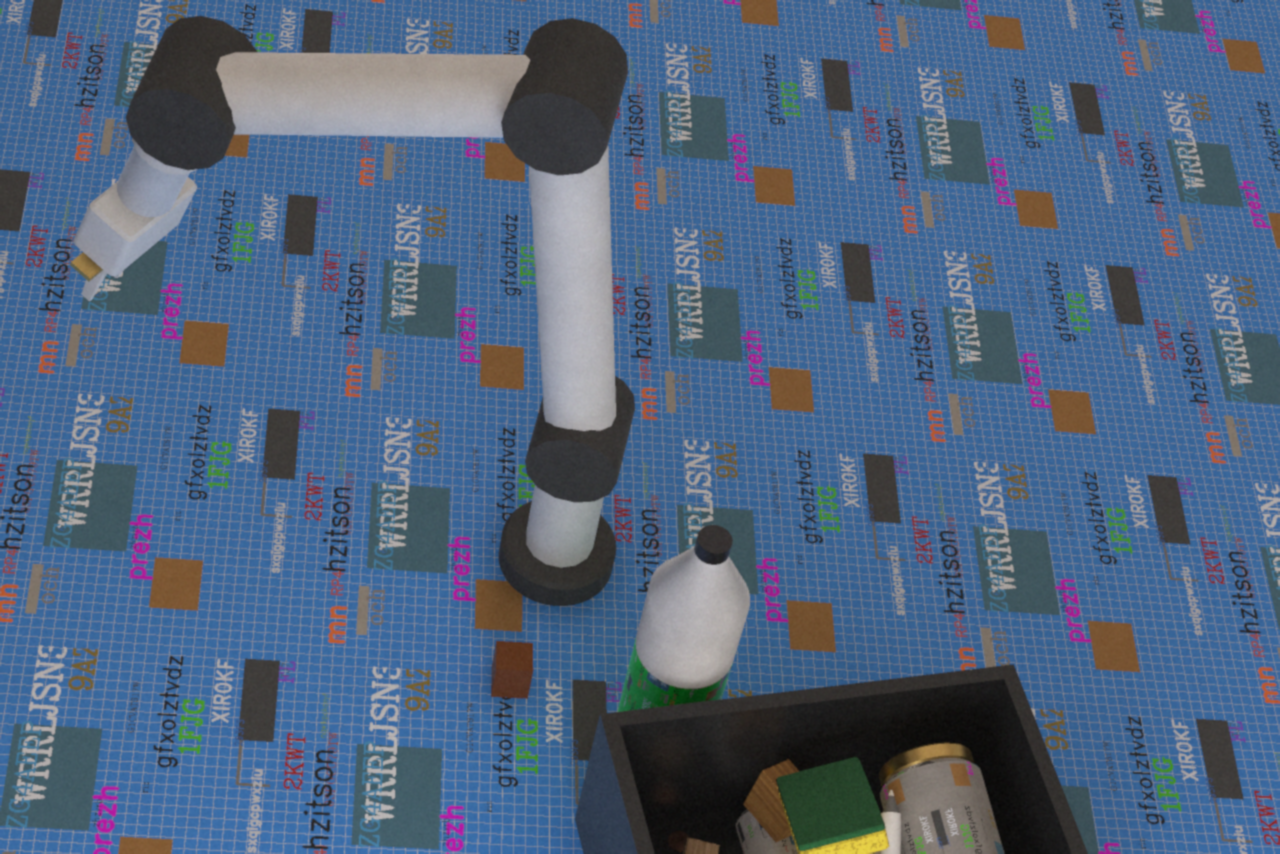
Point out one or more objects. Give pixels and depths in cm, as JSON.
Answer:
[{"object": "block", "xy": [512, 669], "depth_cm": 230.6}, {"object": "jar", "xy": [940, 801], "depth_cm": 213.2}]

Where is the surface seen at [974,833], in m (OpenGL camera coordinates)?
(0.281, -0.342, -2.120)

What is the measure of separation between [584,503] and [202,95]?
1.843ft

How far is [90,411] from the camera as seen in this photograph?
8.154ft

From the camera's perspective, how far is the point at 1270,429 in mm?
2706

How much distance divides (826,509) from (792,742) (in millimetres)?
378

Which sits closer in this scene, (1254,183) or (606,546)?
(606,546)

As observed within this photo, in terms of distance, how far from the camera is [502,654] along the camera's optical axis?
2.315 metres

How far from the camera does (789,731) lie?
220.8 centimetres

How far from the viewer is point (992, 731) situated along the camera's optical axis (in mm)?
2261

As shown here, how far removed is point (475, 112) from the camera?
1.986 metres

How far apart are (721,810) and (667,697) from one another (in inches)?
5.96

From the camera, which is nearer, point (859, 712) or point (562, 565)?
point (859, 712)

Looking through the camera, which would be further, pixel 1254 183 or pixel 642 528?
pixel 1254 183

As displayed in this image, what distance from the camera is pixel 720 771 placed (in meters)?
2.233

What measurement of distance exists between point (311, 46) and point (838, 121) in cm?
61.2

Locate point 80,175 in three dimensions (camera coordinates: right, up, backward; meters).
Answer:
(-0.597, 0.268, -2.690)

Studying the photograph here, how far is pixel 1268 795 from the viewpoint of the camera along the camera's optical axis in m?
2.395
